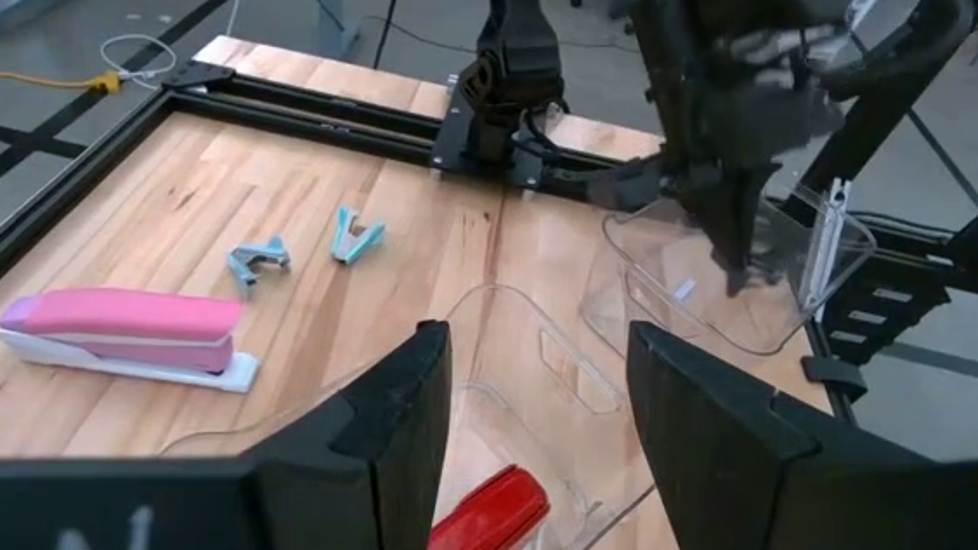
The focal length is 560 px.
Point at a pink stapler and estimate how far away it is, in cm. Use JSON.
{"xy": [118, 332], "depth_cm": 37.1}
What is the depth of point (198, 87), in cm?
64.3
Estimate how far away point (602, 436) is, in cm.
45.1
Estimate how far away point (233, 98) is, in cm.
65.1
